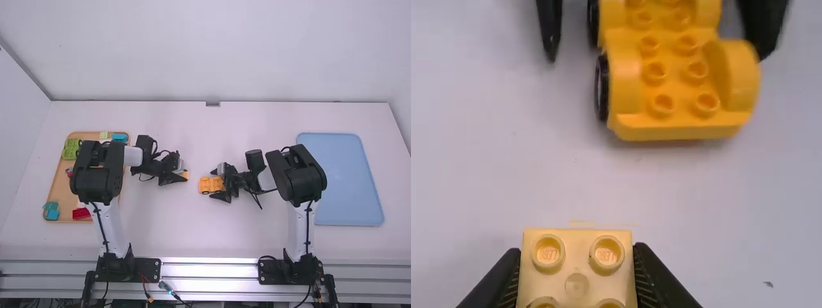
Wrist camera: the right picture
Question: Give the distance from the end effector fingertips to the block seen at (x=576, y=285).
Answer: ~1.3 cm.

